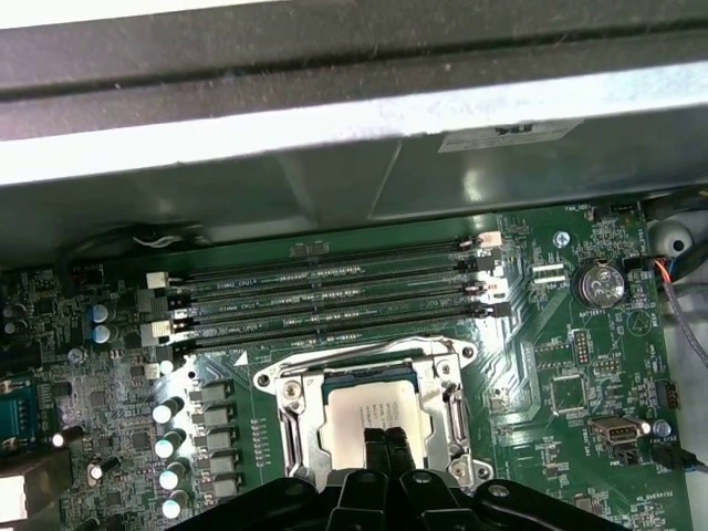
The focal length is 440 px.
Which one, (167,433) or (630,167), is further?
(167,433)

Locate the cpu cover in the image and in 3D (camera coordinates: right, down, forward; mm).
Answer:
(290, 414), at (-28, 63, 194)

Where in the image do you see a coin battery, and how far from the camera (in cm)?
(602, 282), 20.1 cm

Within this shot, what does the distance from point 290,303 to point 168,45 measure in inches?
6.03

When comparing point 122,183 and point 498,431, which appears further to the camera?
point 498,431

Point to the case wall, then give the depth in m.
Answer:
[332, 121], 0.054 m

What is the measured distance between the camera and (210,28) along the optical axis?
2.06 inches

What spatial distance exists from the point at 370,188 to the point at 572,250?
0.12 m

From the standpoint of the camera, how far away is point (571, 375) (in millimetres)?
205

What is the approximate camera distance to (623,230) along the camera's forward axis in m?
0.21

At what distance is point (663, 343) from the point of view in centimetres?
20.7

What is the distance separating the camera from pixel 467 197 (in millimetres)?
173

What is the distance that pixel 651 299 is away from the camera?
0.21 m

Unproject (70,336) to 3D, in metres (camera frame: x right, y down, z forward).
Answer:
(-0.128, 0.030, 0.196)

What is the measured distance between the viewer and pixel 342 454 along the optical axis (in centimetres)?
19.2

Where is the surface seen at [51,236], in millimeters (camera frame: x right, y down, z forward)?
(-105, -12, 152)

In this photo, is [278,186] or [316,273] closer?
[278,186]

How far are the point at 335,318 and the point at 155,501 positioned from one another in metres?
0.12

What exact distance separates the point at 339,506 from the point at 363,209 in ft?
0.34

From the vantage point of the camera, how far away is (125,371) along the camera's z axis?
0.644ft
